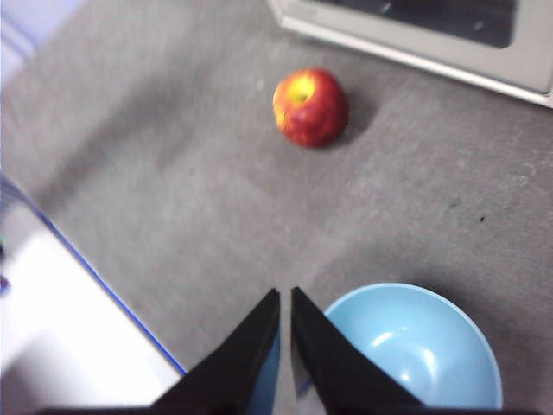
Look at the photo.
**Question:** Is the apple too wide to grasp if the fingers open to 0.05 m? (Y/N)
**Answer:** Y.

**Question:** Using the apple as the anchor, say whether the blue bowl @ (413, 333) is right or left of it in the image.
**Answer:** Right.

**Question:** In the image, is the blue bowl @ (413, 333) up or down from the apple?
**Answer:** Down.

